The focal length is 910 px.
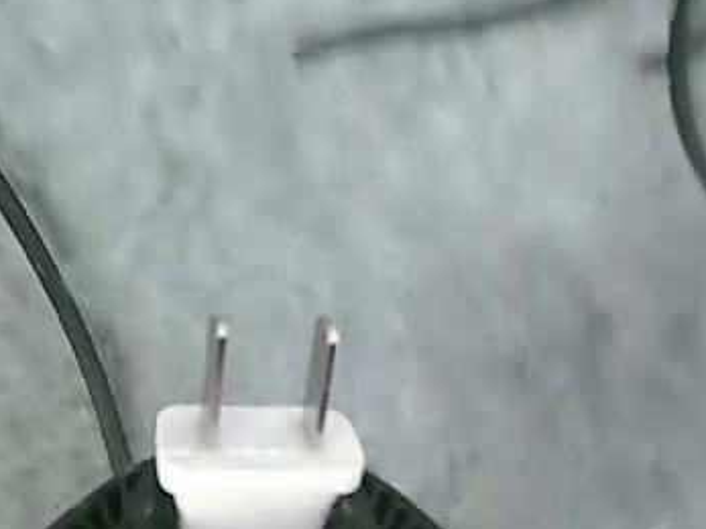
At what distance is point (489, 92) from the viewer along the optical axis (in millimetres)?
220

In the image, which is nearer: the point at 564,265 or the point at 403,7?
the point at 403,7

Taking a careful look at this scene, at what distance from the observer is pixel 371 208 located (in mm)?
225

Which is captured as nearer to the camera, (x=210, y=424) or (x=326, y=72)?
(x=210, y=424)

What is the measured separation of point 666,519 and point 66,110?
0.201m

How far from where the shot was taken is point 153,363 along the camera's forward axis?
0.230 metres

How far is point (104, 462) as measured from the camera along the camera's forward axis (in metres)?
0.237

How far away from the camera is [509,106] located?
222mm

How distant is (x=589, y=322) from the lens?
24.4cm

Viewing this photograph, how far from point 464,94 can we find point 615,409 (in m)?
0.098

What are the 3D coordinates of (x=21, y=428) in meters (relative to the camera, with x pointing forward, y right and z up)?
(0.231, -0.086, -0.042)

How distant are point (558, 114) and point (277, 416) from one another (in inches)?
4.95

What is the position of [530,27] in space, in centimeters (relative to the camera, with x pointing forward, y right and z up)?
(21.7, 4.0, 5.3)

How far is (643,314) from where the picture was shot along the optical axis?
0.806ft

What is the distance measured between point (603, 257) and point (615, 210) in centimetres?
1.2

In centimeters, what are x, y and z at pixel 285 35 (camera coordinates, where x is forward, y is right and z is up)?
(20.9, -1.5, 5.1)

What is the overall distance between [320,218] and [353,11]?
0.048m

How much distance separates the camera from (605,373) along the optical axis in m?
0.250

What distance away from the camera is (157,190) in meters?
0.216

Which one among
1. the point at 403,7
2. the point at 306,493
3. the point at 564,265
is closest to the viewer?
the point at 306,493

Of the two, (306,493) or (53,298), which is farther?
(53,298)

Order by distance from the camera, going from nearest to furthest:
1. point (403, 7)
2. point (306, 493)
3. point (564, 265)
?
point (306, 493) → point (403, 7) → point (564, 265)

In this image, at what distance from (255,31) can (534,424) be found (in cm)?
12.7
